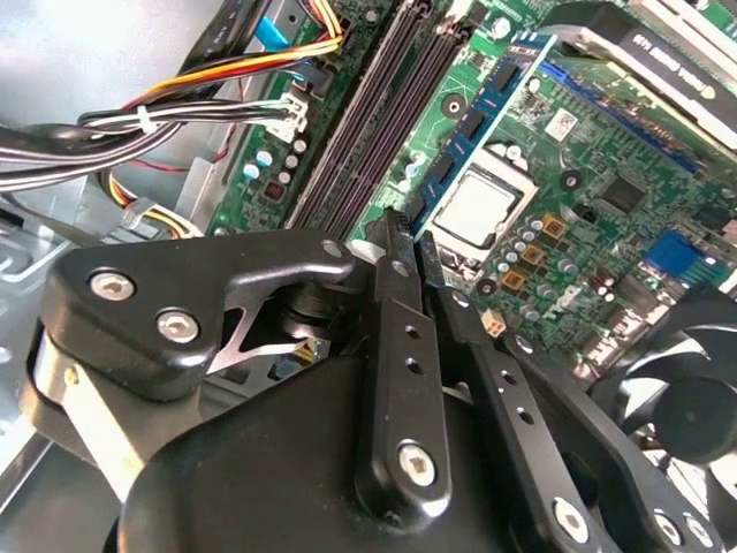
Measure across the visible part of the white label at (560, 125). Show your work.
Actual size ≈ 1.3 cm
Endpoints: (553, 136), (569, 113)
Apparent size = sqrt((569 - 553)^2 + (136 - 113)^2) = 28 px
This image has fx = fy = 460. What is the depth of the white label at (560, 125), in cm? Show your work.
Depth = focal length * actual size / apparent size = 460 * 1.3 / 28 = 21.4 cm
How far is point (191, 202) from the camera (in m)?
0.25
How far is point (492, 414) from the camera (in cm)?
8.6
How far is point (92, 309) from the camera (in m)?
0.07
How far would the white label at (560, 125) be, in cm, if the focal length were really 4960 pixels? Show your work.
Depth = focal length * actual size / apparent size = 4960 * 1.3 / 28 = 230.3 cm
